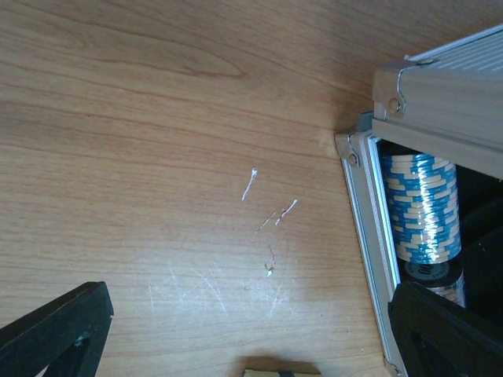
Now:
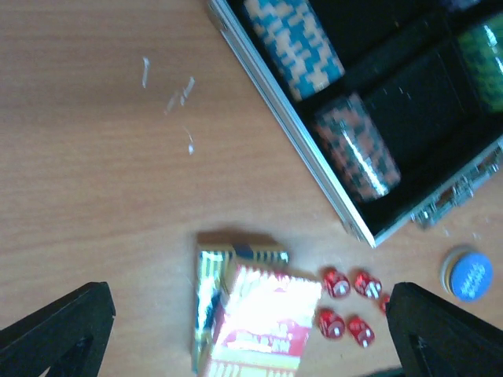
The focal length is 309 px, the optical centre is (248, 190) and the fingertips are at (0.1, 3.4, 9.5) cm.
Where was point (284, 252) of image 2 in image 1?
out of view
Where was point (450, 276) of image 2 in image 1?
out of view
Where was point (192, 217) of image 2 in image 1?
[247, 342]
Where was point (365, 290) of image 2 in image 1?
out of view
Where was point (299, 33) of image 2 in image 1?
[441, 208]
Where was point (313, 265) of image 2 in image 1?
out of view
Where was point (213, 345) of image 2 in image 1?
out of view
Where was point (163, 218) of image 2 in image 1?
[217, 341]
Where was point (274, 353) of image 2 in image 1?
out of view
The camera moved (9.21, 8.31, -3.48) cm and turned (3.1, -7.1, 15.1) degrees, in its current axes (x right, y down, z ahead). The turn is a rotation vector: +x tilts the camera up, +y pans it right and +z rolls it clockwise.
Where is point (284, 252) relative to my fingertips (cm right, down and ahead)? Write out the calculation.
Same point in image 1: out of view, so can't triangulate
Depth by eye: about 22.8 cm
Right of the camera = (x - centre x) * depth / focal length = (284 - 248) * 22.8 / 309 = 2.7 cm
Down from the camera = (y - centre y) * depth / focal length = (252 - 190) * 22.8 / 309 = 4.6 cm
From the fingertips = (right, down, depth) - fingertips = (2.7, 4.6, 22.8) - (0.1, 3.4, 9.5) = (2.6, 1.2, 13.3) cm
Between the fingers? no
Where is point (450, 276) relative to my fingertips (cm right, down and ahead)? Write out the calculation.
Same point in image 1: out of view, so can't triangulate
Depth by eye: about 27.8 cm
Right of the camera: about 18.5 cm
Down from the camera: about 7.8 cm
From the fingertips = (right, down, depth) - fingertips = (18.5, 7.8, 27.8) - (0.1, 3.4, 9.5) = (18.4, 4.4, 18.3) cm
Between the fingers? no
